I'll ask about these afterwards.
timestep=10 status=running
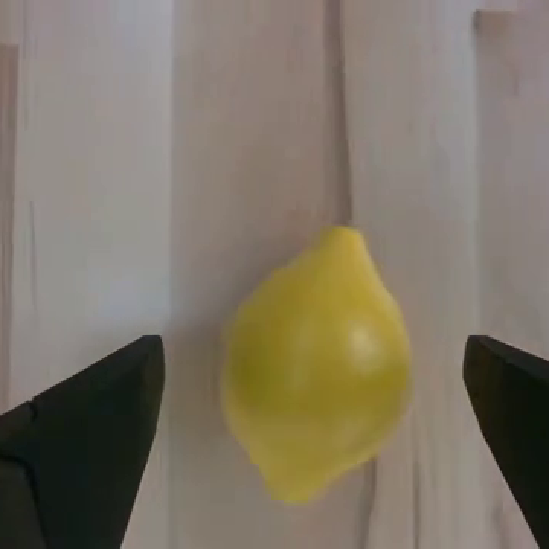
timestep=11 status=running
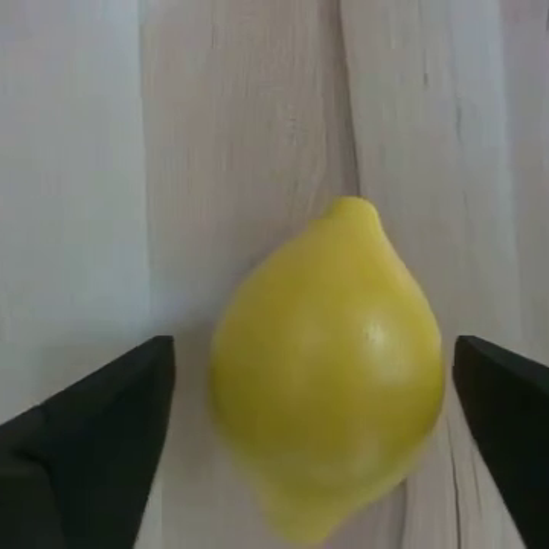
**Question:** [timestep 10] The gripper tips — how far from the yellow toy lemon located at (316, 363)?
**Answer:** 0.9 cm

